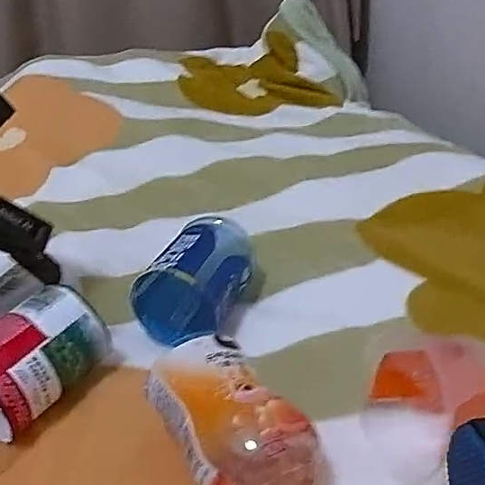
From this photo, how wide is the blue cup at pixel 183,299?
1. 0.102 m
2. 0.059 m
2

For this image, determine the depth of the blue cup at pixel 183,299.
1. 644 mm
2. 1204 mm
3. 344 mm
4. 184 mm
3

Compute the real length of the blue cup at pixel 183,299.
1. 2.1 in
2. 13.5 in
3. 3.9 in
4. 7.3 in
3

